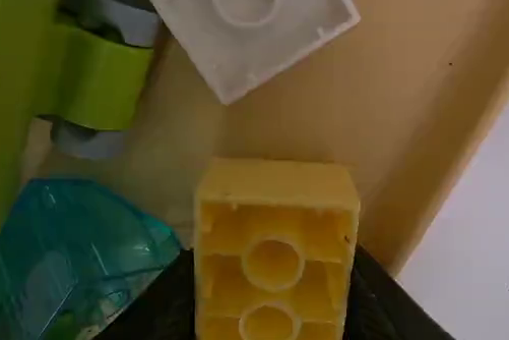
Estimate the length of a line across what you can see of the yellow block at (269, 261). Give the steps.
Actual size: about 3.1 cm
Opposite edges: (195, 261), (353, 261)
Size in pixels = 353 - 195 = 158 px
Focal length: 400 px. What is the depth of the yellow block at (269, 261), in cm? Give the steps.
Depth = focal length * actual size / size in pixels = 400 * 3.1 / 158 = 7.8 cm
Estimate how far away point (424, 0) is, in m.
0.086
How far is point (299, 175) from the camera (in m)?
0.089
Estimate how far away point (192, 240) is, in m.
0.105
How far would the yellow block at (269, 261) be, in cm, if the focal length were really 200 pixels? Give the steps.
Depth = focal length * actual size / size in pixels = 200 * 3.1 / 158 = 3.9 cm
